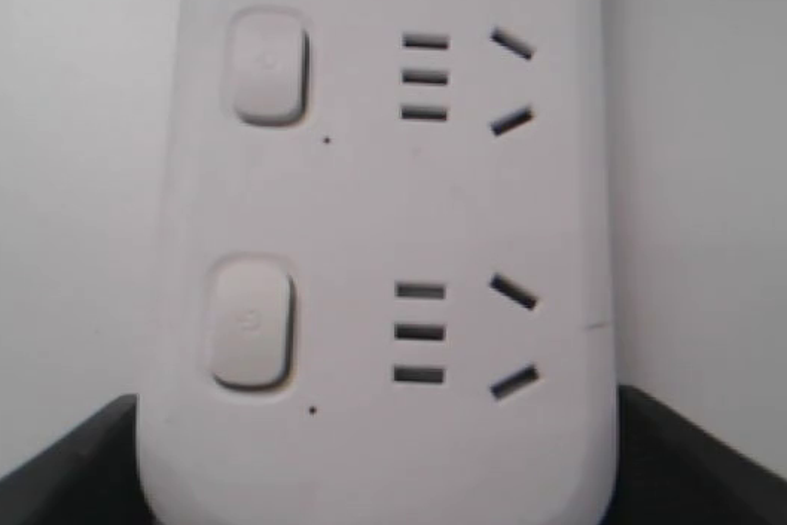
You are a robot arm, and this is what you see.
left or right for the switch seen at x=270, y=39 left
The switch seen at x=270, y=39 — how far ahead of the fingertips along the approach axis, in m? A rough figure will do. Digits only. 0.02
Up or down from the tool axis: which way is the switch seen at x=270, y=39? up
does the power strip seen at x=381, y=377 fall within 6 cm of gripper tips Yep
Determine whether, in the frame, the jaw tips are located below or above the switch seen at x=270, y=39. Below
